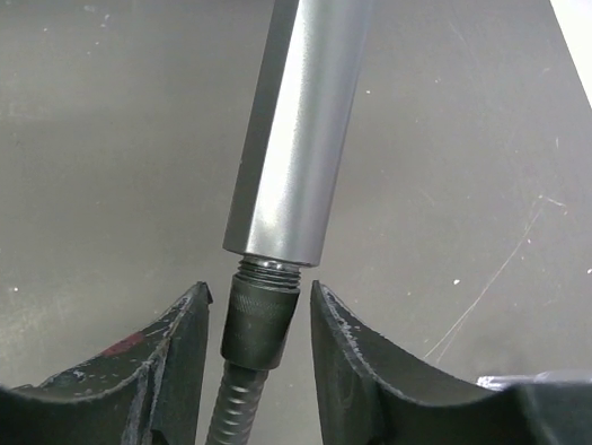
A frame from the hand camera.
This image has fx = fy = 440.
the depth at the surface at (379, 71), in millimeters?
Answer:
That's 378 mm.
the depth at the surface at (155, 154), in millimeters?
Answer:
That's 267 mm.
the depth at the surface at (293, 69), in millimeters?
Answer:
That's 139 mm.
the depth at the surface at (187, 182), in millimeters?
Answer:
That's 273 mm.
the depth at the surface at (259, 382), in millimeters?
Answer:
That's 139 mm.
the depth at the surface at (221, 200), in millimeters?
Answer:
That's 281 mm.
